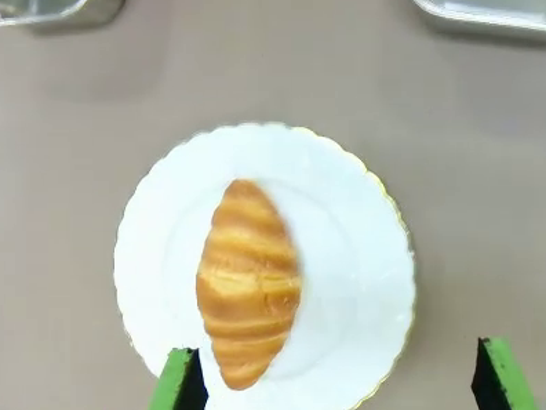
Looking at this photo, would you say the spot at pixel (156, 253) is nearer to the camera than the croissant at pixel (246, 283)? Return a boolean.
false
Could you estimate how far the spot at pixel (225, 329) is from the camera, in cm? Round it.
around 32 cm
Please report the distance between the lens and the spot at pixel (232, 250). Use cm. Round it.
around 32 cm
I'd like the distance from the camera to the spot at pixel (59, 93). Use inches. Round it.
around 16 in
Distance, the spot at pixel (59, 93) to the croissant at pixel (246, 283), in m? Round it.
around 0.24 m
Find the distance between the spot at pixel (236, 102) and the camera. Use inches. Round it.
around 14 in
